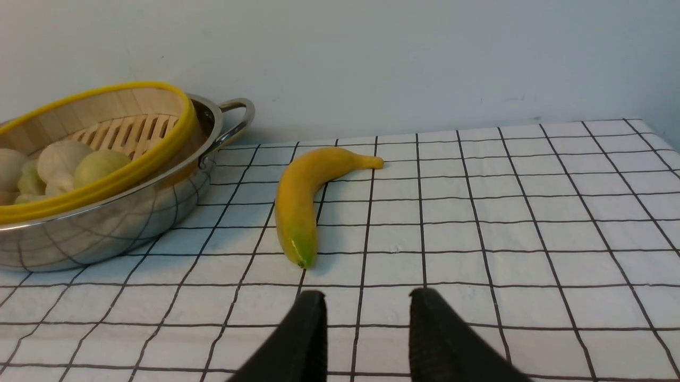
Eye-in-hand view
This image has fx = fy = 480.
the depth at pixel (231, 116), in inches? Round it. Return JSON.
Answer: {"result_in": 21}
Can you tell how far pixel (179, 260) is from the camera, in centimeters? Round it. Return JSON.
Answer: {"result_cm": 43}
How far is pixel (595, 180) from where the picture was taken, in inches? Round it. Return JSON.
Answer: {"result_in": 18}
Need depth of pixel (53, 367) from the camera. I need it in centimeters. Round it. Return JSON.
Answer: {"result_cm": 34}
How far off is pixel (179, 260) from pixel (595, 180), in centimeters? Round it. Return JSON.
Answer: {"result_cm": 39}
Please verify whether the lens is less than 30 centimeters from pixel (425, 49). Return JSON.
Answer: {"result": false}
